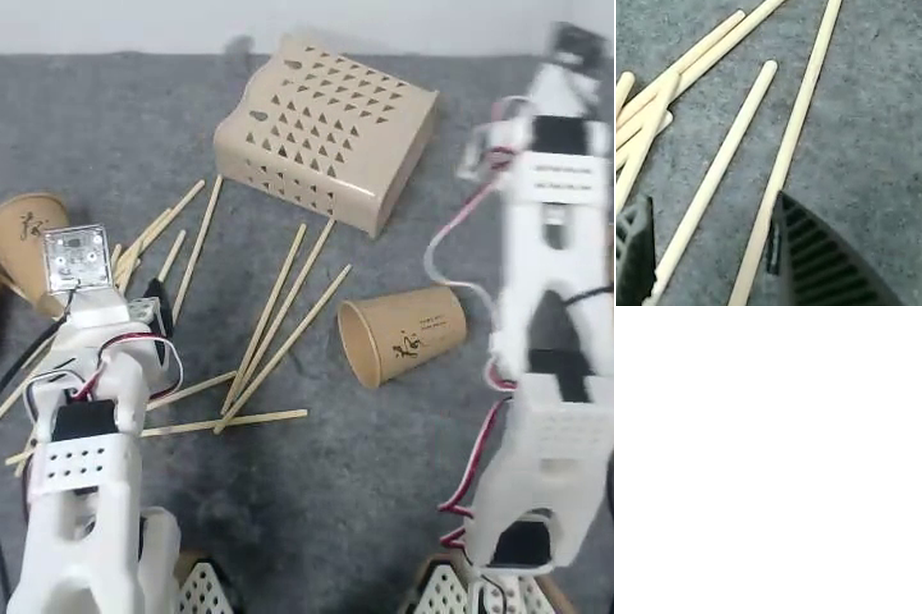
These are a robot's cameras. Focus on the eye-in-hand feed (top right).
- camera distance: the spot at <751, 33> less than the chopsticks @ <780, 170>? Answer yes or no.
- no
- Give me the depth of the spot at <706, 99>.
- around 22.0 centimeters
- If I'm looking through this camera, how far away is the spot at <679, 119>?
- around 21.5 centimeters
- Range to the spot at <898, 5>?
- around 25.3 centimeters
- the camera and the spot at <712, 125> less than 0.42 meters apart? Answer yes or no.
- yes
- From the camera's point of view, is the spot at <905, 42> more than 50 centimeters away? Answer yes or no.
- no
